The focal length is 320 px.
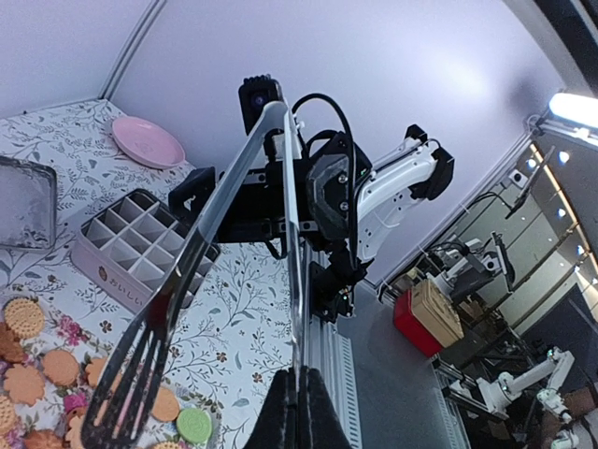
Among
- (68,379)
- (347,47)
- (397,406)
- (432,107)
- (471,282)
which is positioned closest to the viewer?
(68,379)

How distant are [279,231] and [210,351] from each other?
25.3 cm

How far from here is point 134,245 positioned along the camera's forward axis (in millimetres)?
410

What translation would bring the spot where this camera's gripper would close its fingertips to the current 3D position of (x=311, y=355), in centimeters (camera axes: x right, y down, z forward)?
(2.7, 19.6, 45.3)

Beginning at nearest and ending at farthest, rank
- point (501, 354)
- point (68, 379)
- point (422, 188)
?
point (68, 379) → point (422, 188) → point (501, 354)

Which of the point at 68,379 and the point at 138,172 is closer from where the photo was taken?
the point at 68,379

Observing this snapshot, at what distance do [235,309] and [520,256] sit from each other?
17.132 feet

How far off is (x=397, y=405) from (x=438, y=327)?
0.335 m

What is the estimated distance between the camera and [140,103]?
0.789m

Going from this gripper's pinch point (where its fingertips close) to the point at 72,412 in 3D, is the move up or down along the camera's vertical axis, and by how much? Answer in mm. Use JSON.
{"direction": "down", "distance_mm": 133}

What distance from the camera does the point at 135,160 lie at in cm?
63.2

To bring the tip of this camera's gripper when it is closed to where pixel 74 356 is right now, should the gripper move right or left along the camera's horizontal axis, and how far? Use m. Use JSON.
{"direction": "left", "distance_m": 0.231}

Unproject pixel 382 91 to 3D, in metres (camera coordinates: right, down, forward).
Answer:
(0.219, -0.327, 0.744)

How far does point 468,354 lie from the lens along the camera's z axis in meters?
3.392

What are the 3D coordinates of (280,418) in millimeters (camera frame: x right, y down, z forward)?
(-4, 47, 65)

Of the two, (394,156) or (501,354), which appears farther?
(501,354)

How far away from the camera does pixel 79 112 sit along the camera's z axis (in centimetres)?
60.4

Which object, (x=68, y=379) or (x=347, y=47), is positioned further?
(x=347, y=47)

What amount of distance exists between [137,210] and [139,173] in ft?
0.643

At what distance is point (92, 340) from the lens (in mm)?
290

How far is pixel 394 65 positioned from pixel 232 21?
0.427m

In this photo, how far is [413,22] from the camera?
66.2 cm

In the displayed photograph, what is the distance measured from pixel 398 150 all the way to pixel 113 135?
1.918 ft

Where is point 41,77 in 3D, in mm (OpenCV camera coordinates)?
(-525, -294, 465)

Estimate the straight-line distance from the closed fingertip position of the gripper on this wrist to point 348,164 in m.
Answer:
0.189

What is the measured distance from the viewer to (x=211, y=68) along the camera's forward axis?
0.746 metres

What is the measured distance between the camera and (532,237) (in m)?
4.048
